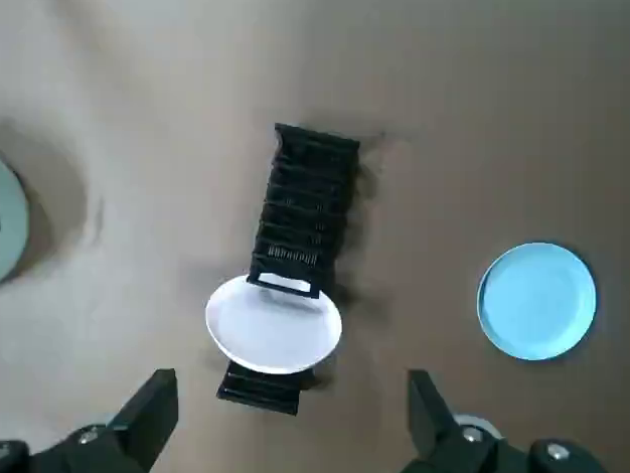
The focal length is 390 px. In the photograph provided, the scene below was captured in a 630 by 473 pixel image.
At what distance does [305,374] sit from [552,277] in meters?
0.420

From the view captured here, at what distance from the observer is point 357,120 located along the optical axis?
60.1 centimetres

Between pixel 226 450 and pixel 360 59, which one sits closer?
pixel 360 59

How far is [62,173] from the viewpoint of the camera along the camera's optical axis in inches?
24.13

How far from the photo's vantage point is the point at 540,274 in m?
0.608

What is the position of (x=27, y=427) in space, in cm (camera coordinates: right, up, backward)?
(-47.6, -31.6, -64.3)

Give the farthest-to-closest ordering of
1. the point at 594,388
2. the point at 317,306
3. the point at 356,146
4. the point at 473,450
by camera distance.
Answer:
the point at 594,388, the point at 317,306, the point at 356,146, the point at 473,450

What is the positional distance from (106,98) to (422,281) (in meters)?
0.572

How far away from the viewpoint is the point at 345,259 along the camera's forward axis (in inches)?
24.26

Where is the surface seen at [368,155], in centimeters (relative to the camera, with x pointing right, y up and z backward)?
(8.3, 12.6, -60.4)

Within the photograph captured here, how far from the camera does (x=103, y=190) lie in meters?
0.614

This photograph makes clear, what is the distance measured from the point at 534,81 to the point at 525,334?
0.396 m

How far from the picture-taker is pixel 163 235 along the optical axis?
618 millimetres

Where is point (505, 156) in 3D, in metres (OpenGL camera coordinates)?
(0.296, 0.124, -0.601)

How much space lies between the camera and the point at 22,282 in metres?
0.626

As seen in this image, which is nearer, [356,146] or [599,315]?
[356,146]

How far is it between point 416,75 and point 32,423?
0.836m

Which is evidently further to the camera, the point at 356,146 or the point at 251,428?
the point at 251,428

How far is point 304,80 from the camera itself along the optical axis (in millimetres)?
598

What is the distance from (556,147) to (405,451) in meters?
0.543

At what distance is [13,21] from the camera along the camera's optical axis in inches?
23.57

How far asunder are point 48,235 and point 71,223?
4.3 cm

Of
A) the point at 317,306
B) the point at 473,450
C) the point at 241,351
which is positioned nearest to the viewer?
the point at 473,450
